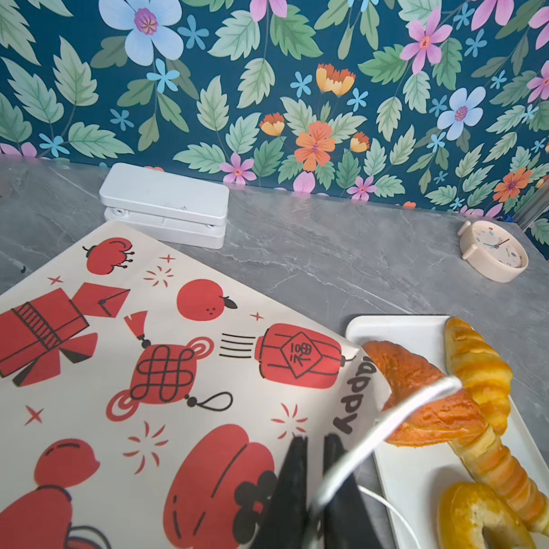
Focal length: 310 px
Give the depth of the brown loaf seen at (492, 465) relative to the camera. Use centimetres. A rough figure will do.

roughly 32 cm

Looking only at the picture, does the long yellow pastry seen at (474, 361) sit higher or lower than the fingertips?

higher

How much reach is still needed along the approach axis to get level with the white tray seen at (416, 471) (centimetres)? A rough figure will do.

roughly 14 cm

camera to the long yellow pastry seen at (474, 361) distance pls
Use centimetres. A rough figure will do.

roughly 38 cm

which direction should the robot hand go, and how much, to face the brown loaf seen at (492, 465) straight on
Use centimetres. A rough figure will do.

19 cm to the right / 22 cm down

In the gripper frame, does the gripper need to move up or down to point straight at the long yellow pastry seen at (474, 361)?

down

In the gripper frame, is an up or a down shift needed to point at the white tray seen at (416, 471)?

down

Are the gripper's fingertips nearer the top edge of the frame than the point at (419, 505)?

yes

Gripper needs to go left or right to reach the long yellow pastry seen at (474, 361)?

right

